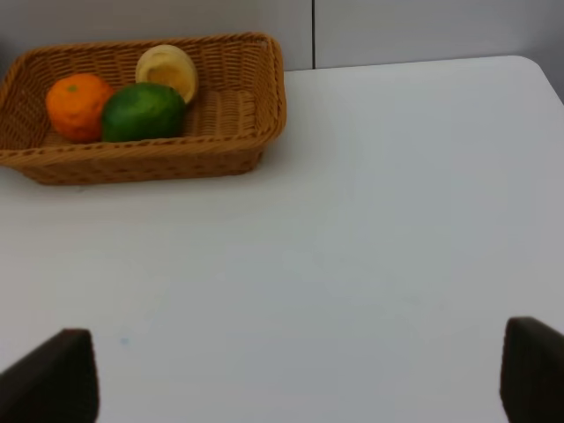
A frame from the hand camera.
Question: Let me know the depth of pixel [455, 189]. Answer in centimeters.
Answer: 50.7

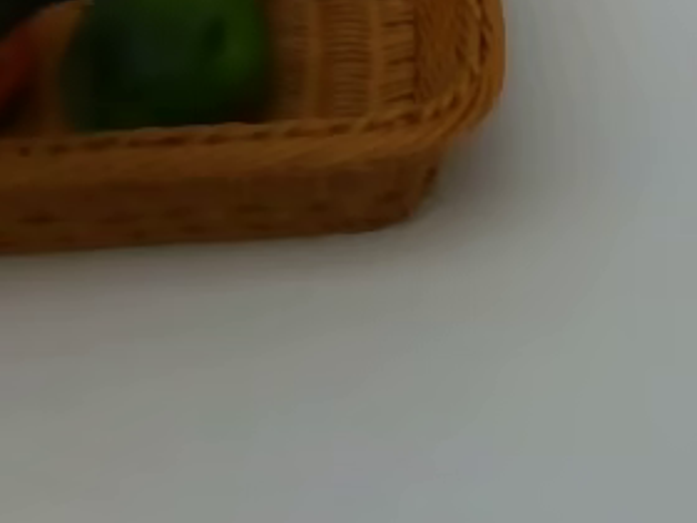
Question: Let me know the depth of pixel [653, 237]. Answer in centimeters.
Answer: 52.1

